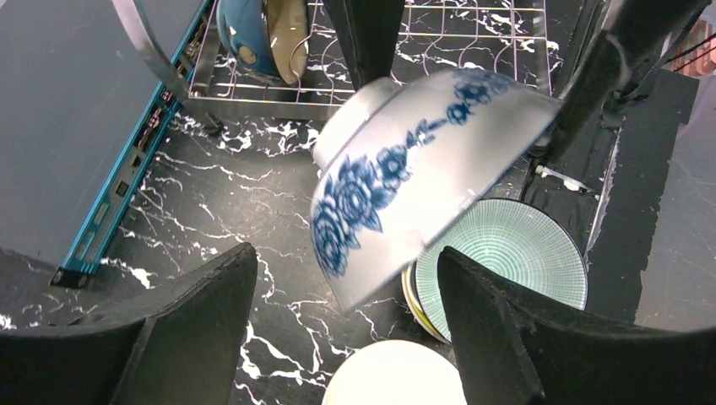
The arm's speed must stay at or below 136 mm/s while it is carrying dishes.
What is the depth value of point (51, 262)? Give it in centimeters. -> approximately 37.0 cm
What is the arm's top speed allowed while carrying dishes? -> The top speed allowed while carrying dishes is 136 mm/s.
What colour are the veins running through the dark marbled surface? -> White
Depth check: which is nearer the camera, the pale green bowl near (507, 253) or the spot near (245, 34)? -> the pale green bowl
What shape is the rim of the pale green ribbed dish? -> Its rim is round.
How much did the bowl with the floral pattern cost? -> The photo can't tell us that.
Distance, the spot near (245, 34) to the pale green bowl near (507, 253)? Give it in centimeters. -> approximately 29.3 cm
